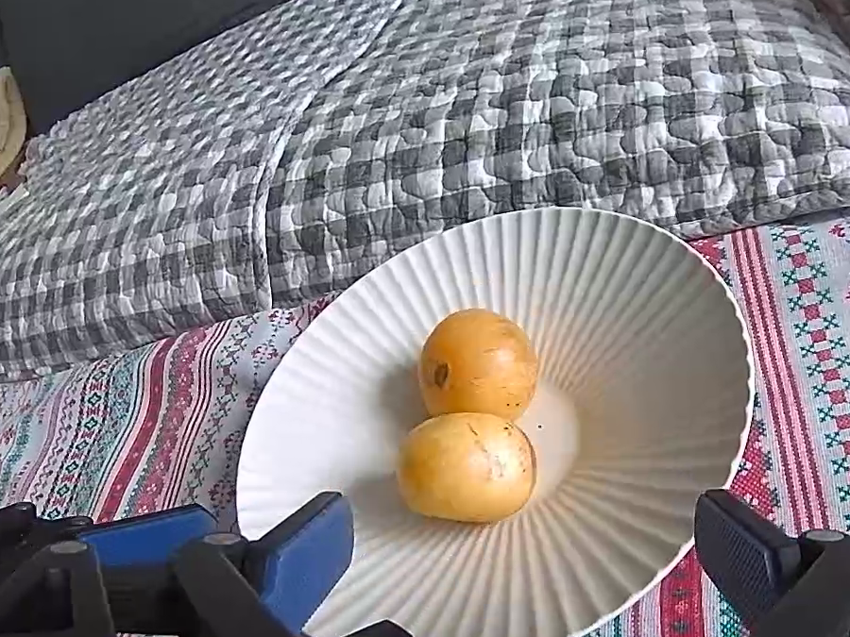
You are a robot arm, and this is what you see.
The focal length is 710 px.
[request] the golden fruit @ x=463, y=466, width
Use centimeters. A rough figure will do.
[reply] Best guess: 5 cm.
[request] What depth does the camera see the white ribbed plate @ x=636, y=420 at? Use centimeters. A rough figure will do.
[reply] About 26 cm from the camera.
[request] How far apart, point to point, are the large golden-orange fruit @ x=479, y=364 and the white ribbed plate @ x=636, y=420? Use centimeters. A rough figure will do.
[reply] Roughly 6 cm.
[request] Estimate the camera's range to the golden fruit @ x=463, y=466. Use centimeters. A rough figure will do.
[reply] Around 23 cm.
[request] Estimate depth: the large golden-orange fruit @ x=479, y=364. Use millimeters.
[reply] Around 267 mm.
